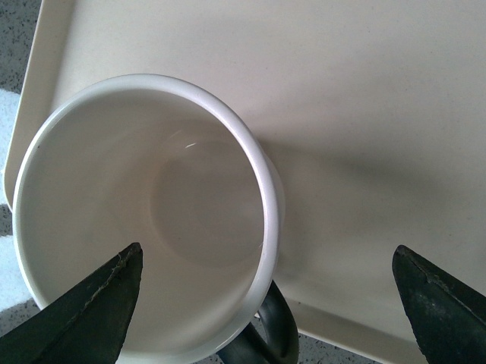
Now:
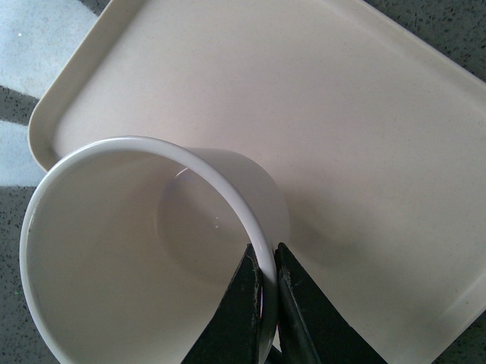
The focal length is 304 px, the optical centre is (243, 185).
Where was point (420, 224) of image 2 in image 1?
[454, 100]
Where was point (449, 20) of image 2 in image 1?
out of view
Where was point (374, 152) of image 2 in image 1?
[368, 50]
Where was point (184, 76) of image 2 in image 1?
[139, 71]
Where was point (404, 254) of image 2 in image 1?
[453, 139]
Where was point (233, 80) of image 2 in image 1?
[190, 52]
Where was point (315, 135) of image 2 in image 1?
[298, 64]
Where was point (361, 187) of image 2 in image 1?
[371, 93]
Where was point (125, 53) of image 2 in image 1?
[72, 78]
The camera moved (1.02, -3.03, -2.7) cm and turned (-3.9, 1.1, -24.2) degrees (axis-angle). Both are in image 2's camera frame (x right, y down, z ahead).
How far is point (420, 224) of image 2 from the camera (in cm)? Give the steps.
Same point in image 1: (454, 100)
Lens distortion: small
Without the rotation = (454, 100) rotated by (3.9, -1.1, 24.2) degrees = (468, 173)
Shift in y = 173 - 224 = -51 px
Pixels from centre = 173 - 185 = -12 px
Depth = (focal length * move down - pixels from centre * move ahead) / shift = (304 * (-3.03) - (-12) * (-2.7)) / (-51) = (-921.12 - 32.4) / (-51) = -953.52 / (-51) = 18.7 cm
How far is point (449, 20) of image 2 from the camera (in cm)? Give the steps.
Same point in image 1: out of view, so can't triangulate
Estimated depth ~ 18.6 cm
